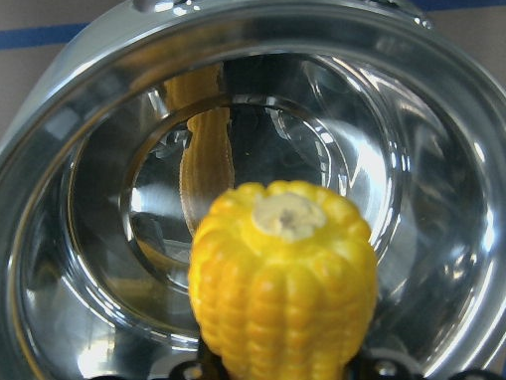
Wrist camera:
Question: my fingertips and the pot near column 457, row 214: how far apart, in centimeters?
Answer: 12.0 centimetres

Question: In this image, is the corn near column 282, row 268 less than 4 centimetres from the tips of the fingers?
Answer: No

